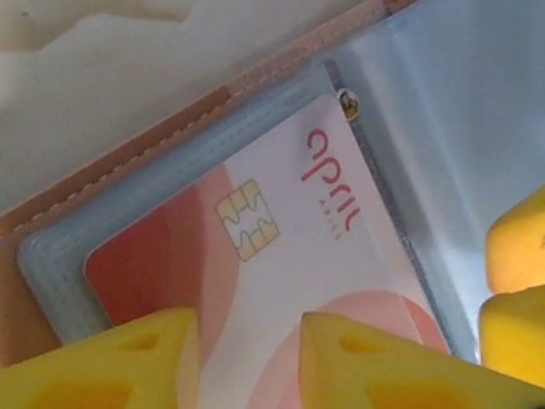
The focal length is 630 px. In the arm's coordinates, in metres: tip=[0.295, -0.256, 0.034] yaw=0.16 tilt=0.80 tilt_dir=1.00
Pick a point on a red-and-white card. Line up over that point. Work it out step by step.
Red-and-white card: pixel (287, 236)
Where the gripper would land: (222, 333)
Offset right in the picture ≈ 0.013 m
Offset up in the picture ≈ 0.015 m
Picture right, in the arm's axes = (cos(yaw), sin(yaw)) = (cos(0.16), sin(0.16)) = (0.987, 0.159)
Picture up, in the arm's axes = (-sin(yaw), cos(yaw)) = (-0.159, 0.987)
Move = offset right × picture right + offset up × picture up = 0.013 × (0.987, 0.159) + 0.015 × (-0.159, 0.987) = (0.010, 0.017) m
Goal = tip + move = (0.295, -0.256) + (0.010, 0.017) = (0.305, -0.239) m
Length of the move = √(0.010² + 0.017²) = 0.01972 m
Lined up to begin with (within 0.02 m)? 0.01972 < 0.02, so yes
